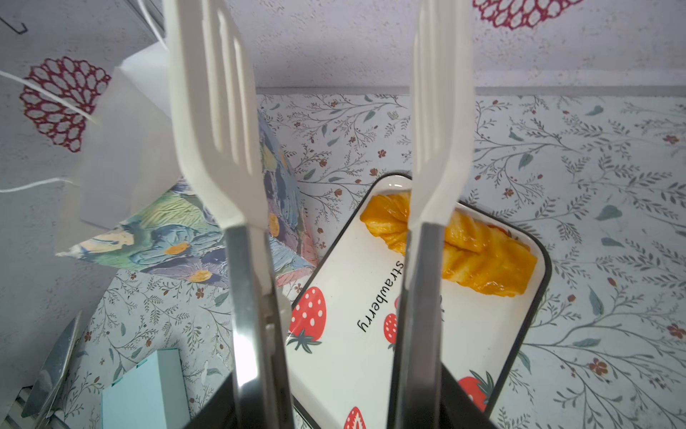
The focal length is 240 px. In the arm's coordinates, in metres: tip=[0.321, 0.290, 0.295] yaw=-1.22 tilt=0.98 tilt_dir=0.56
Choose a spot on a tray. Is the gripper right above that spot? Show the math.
Tray: pixel (339, 353)
Where the gripper would land: (338, 345)
Gap right in the picture ≈ -0.083 m
Gap up in the picture ≈ -0.011 m
Picture right, in the arm's axes = (cos(yaw), sin(yaw)) = (cos(-1.22), sin(-1.22)) = (0.344, -0.939)
Picture up, in the arm's axes = (-sin(yaw), cos(yaw)) = (0.939, 0.344)
Move = gap right × picture right + gap up × picture up = -0.083 × (0.344, -0.939) + (-0.011) × (0.939, 0.344) = (-0.039, 0.074) m
New position = tip + move = (0.321, 0.290) + (-0.039, 0.074) = (0.282, 0.364) m
Distance to move = √((-0.039)² + 0.074²) = 0.084 m
Lined up (within 0.02 m)? 0.084 ≥ 0.02, so no
